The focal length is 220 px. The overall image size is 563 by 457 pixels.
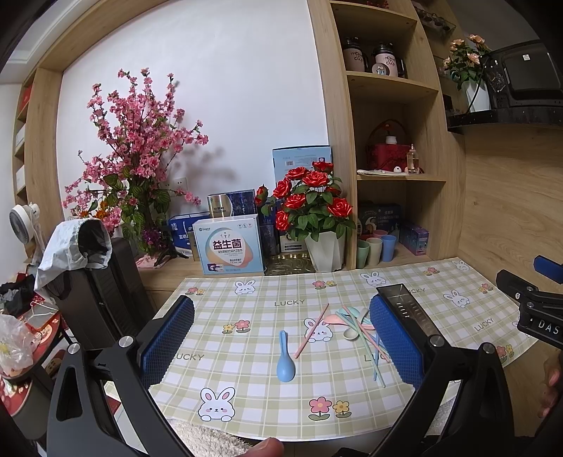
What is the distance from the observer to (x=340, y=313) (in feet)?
1.824

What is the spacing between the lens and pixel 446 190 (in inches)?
26.62

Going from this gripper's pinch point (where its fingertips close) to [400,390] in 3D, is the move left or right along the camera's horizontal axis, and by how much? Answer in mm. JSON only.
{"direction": "right", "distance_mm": 238}

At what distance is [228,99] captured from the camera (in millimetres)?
942

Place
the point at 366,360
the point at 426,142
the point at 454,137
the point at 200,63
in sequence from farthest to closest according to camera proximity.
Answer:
the point at 200,63
the point at 426,142
the point at 454,137
the point at 366,360

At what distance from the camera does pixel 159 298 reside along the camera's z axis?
85.3 cm

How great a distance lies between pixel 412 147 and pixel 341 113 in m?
0.333

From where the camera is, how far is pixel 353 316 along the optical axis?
0.531m

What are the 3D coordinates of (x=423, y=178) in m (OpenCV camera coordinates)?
(0.536, -0.205, 0.663)

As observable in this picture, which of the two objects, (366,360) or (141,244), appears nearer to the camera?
(366,360)

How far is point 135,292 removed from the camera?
0.760 meters

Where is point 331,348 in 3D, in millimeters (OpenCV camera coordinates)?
(122, 270, 448)

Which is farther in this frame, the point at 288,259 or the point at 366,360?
the point at 288,259

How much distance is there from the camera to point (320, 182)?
0.634 metres

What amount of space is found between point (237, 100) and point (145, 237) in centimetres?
88.5

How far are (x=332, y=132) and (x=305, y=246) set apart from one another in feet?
1.840

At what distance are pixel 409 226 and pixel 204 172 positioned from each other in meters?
1.092

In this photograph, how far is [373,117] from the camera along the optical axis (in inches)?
35.14

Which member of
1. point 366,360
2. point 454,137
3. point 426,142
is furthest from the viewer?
point 426,142

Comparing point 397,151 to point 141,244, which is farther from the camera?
point 141,244

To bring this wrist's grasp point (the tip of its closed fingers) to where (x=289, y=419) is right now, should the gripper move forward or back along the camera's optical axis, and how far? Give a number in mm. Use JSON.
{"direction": "forward", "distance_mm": 151}

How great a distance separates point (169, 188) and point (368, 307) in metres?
1.144

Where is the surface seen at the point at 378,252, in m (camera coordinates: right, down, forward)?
(0.408, 0.077, 0.832)

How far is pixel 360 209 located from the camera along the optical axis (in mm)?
930

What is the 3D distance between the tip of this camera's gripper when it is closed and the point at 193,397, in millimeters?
403

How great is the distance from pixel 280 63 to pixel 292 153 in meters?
0.520

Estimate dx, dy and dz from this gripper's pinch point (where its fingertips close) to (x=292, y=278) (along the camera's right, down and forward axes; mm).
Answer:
(45, 129, 654)
